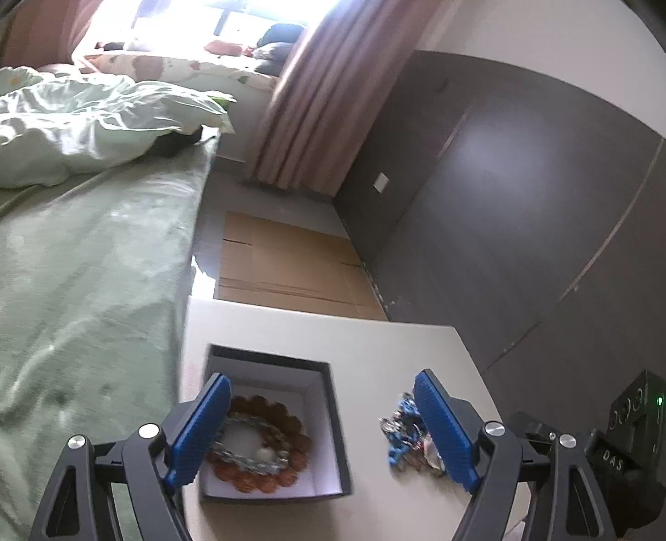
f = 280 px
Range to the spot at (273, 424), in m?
about 0.213 metres
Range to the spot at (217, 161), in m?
about 1.496 metres
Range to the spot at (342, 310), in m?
about 1.103 metres
